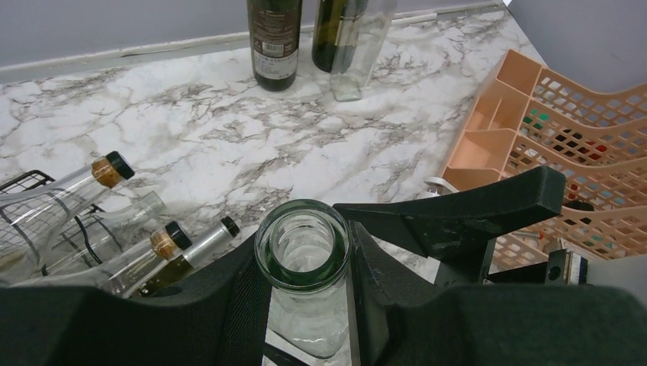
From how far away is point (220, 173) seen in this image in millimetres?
491

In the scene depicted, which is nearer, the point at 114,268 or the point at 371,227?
the point at 371,227

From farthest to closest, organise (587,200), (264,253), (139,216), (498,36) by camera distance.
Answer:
(498,36) > (587,200) > (139,216) > (264,253)

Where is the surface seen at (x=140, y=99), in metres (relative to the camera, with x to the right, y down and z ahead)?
(-0.296, -0.139, 0.520)

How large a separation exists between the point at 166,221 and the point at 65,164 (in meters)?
0.171

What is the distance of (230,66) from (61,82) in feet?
0.856

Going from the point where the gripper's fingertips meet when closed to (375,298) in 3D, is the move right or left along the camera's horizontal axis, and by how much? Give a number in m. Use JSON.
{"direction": "right", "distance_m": 0.017}

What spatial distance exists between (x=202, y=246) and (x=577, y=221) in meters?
0.503

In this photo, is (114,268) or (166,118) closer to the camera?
(114,268)

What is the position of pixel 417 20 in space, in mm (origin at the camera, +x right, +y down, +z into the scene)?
(190, -347, 684)

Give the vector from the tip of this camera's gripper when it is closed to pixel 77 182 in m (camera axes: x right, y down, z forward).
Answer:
(-0.218, -0.023, 0.147)

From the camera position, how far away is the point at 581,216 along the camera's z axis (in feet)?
1.449

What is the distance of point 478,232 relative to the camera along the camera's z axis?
16.0 centimetres

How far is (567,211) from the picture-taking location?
45.0cm

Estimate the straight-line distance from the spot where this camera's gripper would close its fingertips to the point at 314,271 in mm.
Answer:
34

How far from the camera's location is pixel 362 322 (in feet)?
0.287

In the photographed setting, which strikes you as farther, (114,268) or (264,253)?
(114,268)

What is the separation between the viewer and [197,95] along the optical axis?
538 millimetres

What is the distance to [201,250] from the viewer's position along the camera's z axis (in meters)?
0.387

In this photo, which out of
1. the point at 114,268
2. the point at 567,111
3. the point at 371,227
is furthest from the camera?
the point at 567,111

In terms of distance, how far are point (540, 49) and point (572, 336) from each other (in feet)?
2.949

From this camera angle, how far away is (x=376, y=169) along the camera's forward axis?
530 millimetres

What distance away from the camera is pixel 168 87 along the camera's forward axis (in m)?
0.537

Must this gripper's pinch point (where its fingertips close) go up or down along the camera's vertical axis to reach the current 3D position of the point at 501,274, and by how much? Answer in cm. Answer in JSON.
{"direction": "down", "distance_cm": 2.6}

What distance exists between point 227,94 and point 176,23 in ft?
0.501

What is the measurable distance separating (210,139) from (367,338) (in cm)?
48.2

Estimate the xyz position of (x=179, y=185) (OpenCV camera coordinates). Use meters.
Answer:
(-0.212, -0.002, 0.475)
